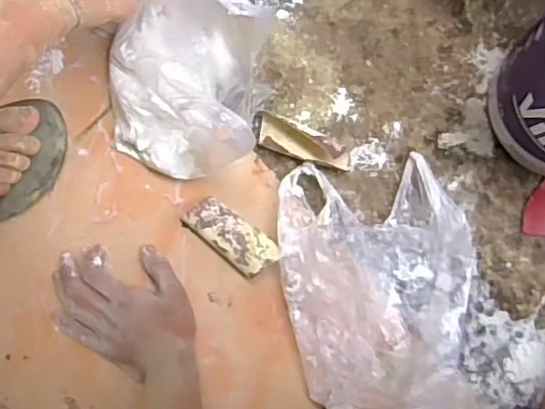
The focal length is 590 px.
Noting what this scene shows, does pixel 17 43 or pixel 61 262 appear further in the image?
pixel 61 262

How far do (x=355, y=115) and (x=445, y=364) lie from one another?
27.7 centimetres

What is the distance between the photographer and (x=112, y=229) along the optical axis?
0.650 metres

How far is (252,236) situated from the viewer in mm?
624

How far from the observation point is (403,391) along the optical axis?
629mm

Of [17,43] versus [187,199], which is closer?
[17,43]

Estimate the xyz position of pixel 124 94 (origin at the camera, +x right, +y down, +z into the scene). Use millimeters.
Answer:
(-154, -115, 610)

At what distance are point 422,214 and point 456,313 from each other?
110 millimetres

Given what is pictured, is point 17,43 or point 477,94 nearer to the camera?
point 17,43

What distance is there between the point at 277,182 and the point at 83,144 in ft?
0.726

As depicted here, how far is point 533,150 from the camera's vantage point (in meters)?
0.593

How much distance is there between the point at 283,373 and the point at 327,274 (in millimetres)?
124

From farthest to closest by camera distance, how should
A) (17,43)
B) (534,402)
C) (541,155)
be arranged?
(534,402)
(541,155)
(17,43)

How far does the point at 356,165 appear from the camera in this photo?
65.9 centimetres

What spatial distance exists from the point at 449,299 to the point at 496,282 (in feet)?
0.192

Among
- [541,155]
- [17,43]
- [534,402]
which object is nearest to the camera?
[17,43]

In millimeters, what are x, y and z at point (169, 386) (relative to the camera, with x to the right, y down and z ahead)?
(-93, 165, 532)

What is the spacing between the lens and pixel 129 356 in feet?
2.005

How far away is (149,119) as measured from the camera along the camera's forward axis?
0.615 metres

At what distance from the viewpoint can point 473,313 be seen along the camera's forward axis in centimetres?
65.3

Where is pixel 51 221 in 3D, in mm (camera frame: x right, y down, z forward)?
(-245, 18, 646)

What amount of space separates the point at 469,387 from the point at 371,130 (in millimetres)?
293

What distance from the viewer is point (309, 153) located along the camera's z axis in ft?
2.104
